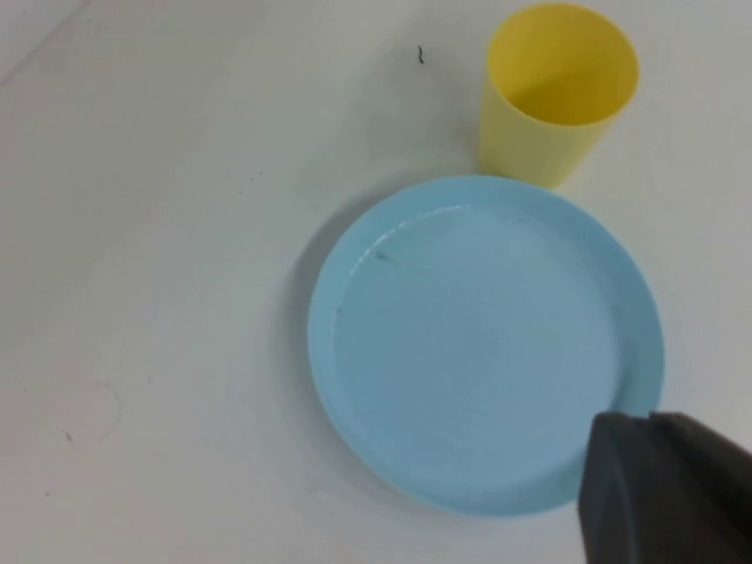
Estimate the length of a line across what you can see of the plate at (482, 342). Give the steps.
Real size ≈ 19.4 cm
Edge pixels: (372, 469), (589, 215)
Size in pixels = √((589 − 372)² + (469 − 215)²) = 334 px
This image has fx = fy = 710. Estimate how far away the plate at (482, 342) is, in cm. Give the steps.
Distance from the camera = focal length × real size / size in pixels = 710 × 19.4 / 334 = 41.2 cm
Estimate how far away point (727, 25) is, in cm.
51.2
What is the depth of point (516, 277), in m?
0.420
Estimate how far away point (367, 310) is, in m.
0.408
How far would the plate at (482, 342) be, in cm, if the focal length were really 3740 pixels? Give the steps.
Distance from the camera = focal length × real size / size in pixels = 3740 × 19.4 / 334 = 217.2 cm
